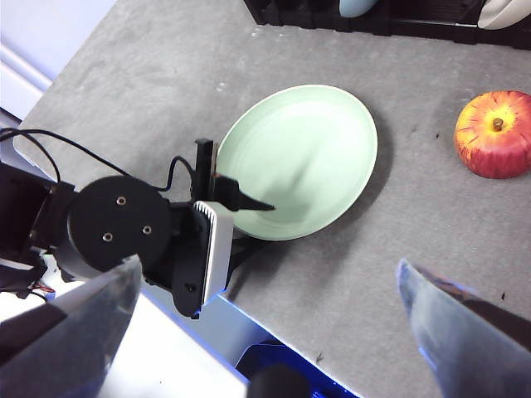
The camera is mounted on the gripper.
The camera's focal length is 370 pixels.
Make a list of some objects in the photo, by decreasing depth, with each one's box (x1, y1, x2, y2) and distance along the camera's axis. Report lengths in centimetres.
1. light green plate: [217, 85, 378, 240]; 44.5 cm
2. black dish rack: [244, 0, 531, 50]; 40.8 cm
3. red yellow apple: [454, 90, 531, 178]; 30.1 cm

